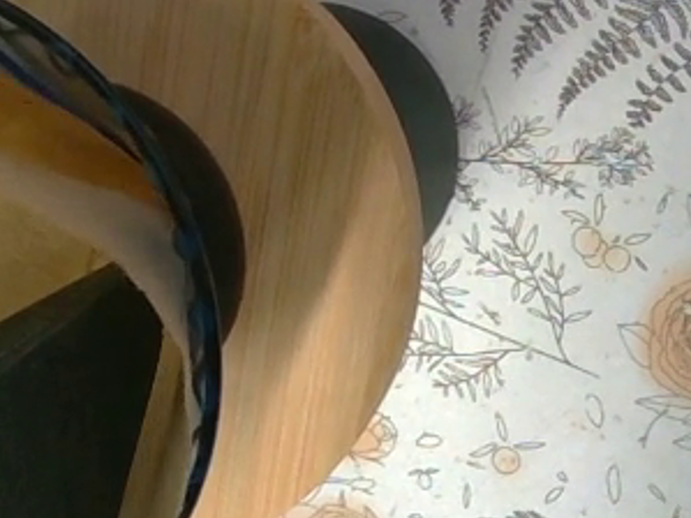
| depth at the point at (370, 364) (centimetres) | 18 |
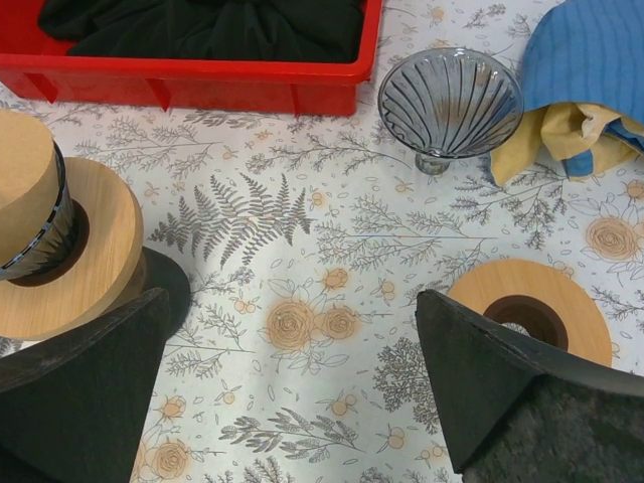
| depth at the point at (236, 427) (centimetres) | 34 |
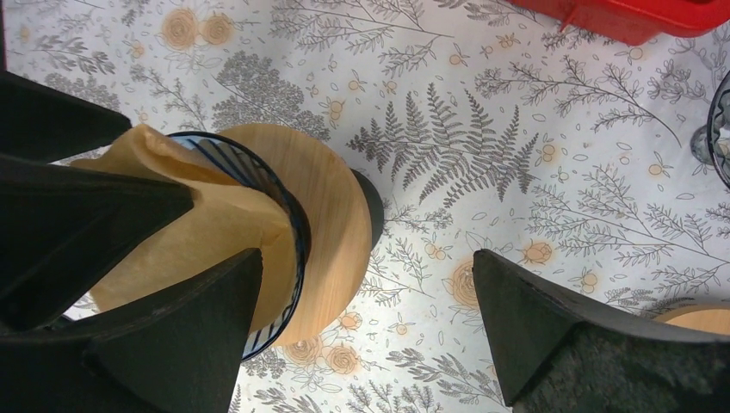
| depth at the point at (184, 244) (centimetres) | 14 |
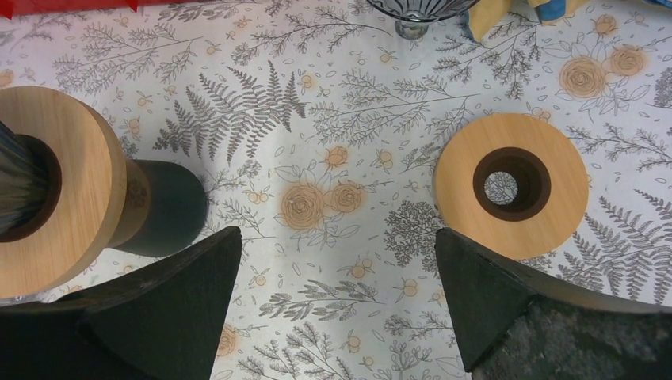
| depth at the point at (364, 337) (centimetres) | 30 |
